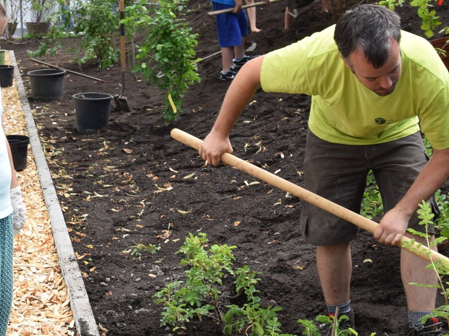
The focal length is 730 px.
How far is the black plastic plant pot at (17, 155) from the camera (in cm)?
675.0
